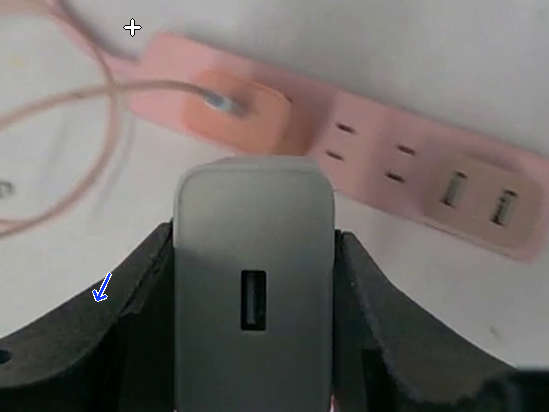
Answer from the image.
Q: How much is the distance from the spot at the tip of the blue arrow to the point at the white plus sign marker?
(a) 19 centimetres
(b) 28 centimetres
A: b
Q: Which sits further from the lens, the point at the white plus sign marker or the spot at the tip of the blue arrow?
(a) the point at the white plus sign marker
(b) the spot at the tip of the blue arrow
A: a
